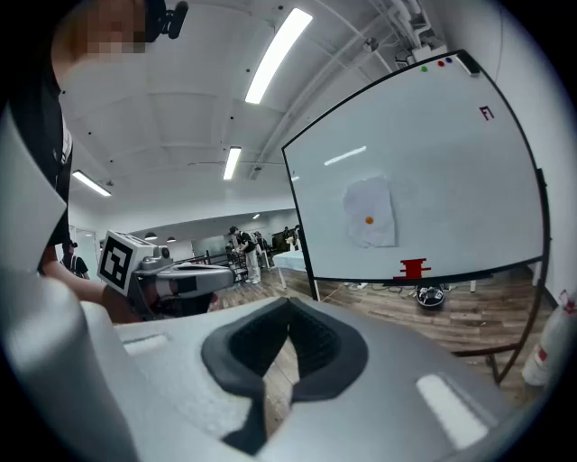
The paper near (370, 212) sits 0.5 meters from the camera.
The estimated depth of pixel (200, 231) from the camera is 4.7 meters.
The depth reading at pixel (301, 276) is 3.6 meters.
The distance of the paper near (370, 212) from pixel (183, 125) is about 3.8 meters.
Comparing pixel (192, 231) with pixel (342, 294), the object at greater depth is pixel (192, 231).
